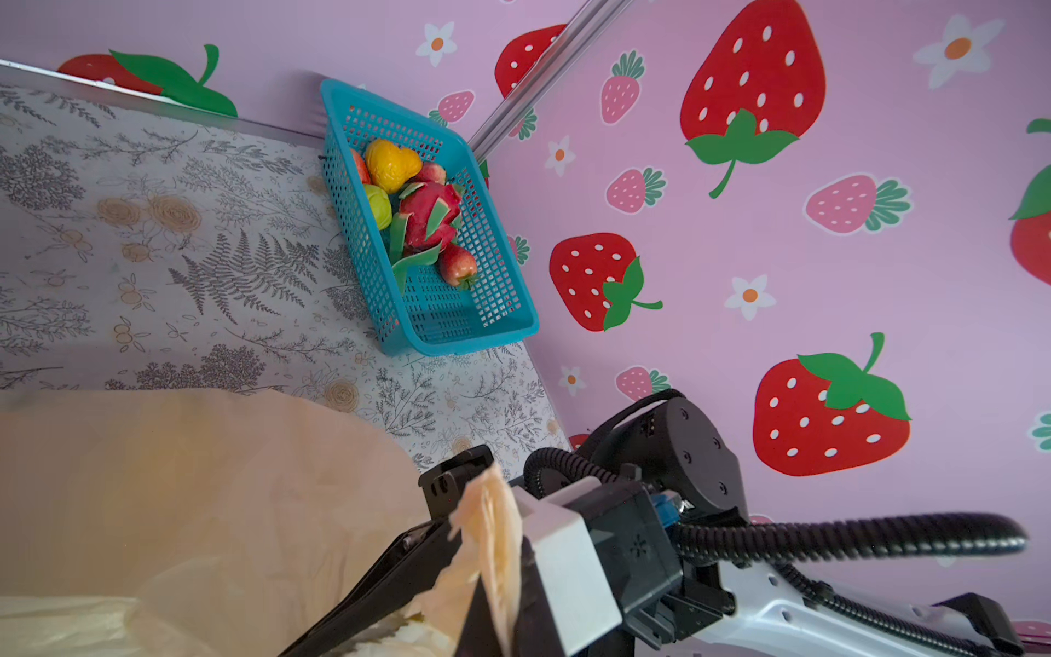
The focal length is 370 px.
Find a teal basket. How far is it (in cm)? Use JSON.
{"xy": [436, 320], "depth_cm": 57.6}
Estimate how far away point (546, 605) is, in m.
0.069
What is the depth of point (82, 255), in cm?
31.5
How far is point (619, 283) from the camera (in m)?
0.662
